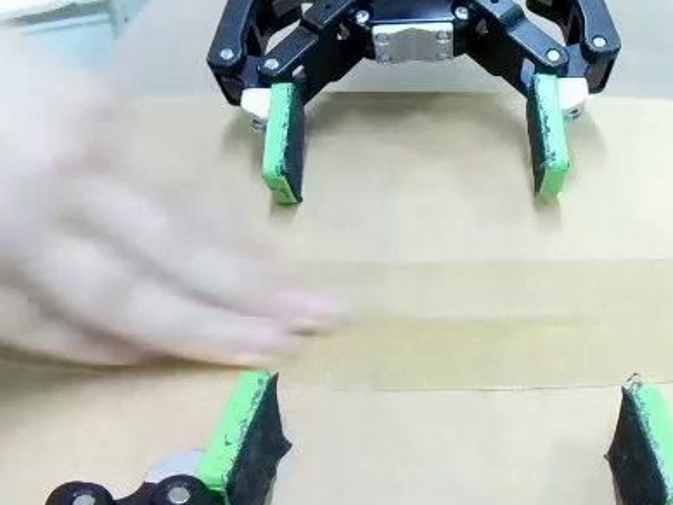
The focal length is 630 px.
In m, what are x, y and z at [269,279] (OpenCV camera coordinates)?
(-0.020, 0.008, 0.185)

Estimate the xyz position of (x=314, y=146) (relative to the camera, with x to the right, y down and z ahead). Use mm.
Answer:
(-9, -41, 243)

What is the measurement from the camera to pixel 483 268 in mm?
191

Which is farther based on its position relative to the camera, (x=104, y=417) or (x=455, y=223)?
(x=455, y=223)

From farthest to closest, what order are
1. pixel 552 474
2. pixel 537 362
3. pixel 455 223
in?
pixel 455 223
pixel 537 362
pixel 552 474

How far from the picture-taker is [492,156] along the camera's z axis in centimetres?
22.9

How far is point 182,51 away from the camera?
1.796 ft

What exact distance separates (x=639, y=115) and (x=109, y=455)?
236mm

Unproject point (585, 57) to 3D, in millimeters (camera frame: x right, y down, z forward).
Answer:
(87, -70, 203)

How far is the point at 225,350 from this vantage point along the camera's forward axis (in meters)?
0.174

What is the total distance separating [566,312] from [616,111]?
0.117 meters

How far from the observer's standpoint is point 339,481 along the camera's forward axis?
136 millimetres

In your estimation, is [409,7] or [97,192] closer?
[97,192]

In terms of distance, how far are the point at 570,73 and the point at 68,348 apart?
0.598 feet

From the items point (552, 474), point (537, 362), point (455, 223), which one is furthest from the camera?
point (455, 223)

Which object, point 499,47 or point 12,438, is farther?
point 499,47

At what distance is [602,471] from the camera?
5.12 inches

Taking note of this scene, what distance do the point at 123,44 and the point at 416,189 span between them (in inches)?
18.50

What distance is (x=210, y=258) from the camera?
0.579 ft

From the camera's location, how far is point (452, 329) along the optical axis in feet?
0.578

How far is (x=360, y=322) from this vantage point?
0.595ft

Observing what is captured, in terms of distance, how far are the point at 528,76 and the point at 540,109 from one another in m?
0.020

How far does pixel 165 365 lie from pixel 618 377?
0.127 m
